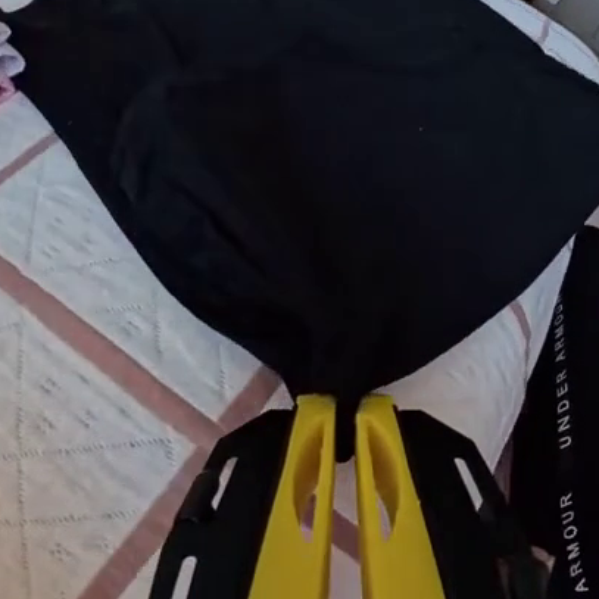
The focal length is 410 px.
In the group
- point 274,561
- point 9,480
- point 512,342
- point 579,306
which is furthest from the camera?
point 579,306

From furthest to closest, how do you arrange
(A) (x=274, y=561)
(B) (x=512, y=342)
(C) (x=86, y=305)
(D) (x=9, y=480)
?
(B) (x=512, y=342) → (C) (x=86, y=305) → (D) (x=9, y=480) → (A) (x=274, y=561)

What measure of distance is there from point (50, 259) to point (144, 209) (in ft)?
0.18

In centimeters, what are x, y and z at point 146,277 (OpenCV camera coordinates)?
(-7.6, -1.3, 20.1)

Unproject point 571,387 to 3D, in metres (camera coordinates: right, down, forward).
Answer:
(0.288, 0.079, 0.369)

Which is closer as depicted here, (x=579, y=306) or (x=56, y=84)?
(x=56, y=84)

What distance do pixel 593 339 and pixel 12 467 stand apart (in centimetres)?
51.8

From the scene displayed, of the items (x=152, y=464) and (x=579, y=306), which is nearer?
(x=152, y=464)

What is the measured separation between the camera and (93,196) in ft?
0.73

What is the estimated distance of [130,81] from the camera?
25.8cm

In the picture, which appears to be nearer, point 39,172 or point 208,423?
point 208,423

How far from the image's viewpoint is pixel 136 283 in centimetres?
19.7

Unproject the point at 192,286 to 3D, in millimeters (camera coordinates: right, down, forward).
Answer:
(-49, -7, 190)

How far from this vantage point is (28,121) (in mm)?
250

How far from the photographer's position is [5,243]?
19.6 cm

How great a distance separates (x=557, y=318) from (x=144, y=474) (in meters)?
0.48

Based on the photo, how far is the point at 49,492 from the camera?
140 mm

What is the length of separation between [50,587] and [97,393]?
0.09 meters

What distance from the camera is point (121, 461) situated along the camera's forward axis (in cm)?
15.3

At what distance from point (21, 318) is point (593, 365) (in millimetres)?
493

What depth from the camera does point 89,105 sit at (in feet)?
0.83

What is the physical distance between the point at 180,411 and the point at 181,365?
0.070 ft

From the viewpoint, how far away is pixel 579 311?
423 millimetres
